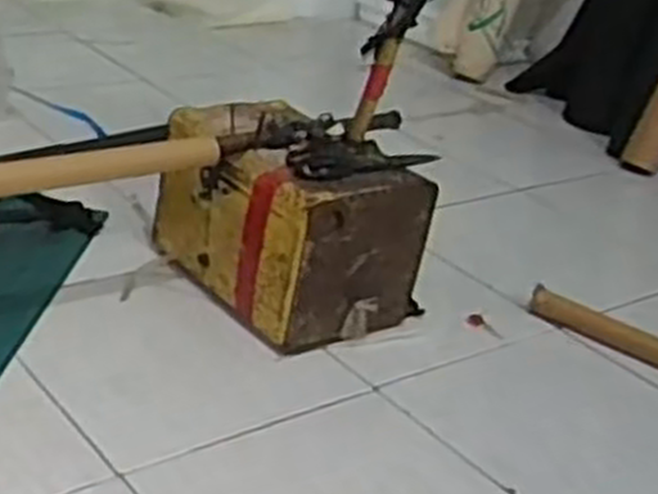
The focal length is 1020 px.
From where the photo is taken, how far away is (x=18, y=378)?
121.5 centimetres

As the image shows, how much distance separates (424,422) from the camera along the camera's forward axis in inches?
51.51

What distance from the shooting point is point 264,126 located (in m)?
1.395

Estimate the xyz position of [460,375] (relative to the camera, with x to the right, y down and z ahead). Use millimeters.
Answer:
(181, 180, 1487)

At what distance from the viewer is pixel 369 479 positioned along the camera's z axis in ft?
3.941

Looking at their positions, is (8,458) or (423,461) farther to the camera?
(423,461)

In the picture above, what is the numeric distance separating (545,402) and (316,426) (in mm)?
410

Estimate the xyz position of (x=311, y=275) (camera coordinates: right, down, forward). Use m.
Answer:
(-0.024, 0.038, 1.350)

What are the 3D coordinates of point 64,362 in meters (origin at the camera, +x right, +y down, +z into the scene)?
(-0.333, 0.146, 1.262)

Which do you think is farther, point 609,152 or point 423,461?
point 609,152

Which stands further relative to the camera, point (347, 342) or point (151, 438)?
point (347, 342)

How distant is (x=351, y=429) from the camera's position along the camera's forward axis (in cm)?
125.0

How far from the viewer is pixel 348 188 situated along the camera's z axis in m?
1.309

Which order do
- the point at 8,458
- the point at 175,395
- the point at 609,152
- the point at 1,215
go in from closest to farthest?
the point at 8,458 → the point at 175,395 → the point at 1,215 → the point at 609,152

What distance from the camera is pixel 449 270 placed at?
1.567 metres

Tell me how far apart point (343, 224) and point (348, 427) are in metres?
0.259

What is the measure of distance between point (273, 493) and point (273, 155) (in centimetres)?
46.0

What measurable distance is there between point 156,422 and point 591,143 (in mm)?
1367

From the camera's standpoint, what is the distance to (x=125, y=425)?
116.9cm

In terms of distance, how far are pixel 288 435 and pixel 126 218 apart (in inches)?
23.79

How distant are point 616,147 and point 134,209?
40.63 inches

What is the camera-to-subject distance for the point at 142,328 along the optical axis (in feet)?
4.459

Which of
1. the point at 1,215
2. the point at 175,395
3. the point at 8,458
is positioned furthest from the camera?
the point at 1,215
